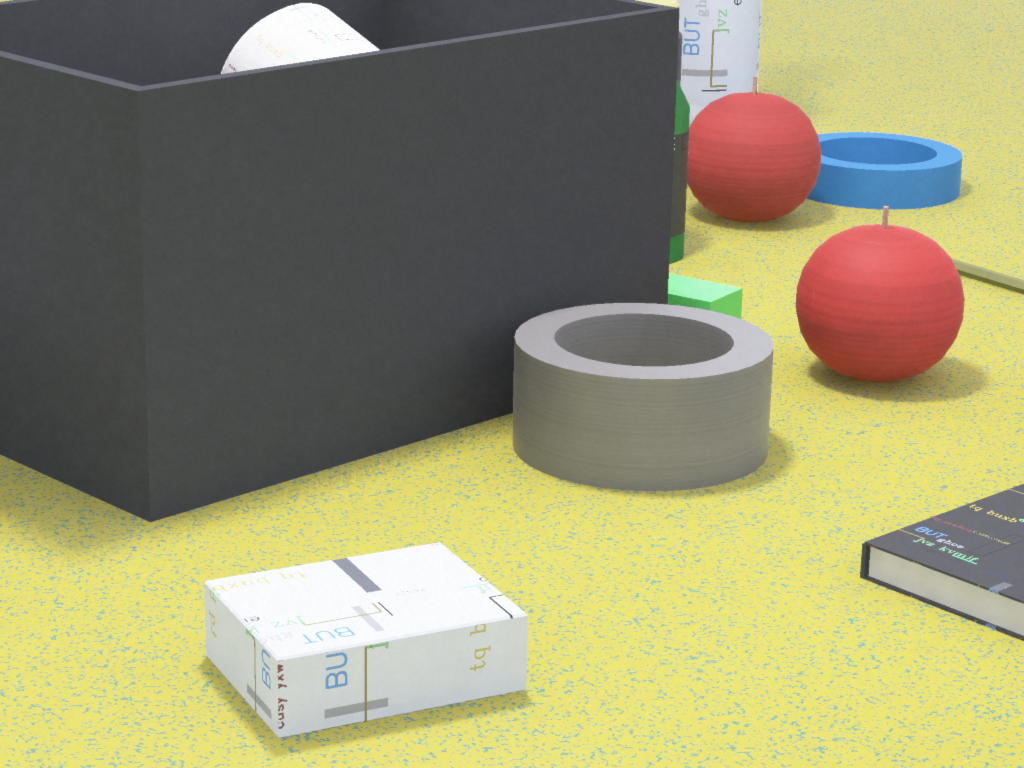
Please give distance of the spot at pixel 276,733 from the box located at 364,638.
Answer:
about 41 millimetres
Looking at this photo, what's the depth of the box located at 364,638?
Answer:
about 774 millimetres
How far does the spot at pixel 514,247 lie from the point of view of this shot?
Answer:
about 1051 millimetres
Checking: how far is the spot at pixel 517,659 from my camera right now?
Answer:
about 799 millimetres
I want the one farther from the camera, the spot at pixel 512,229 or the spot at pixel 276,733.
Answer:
the spot at pixel 512,229
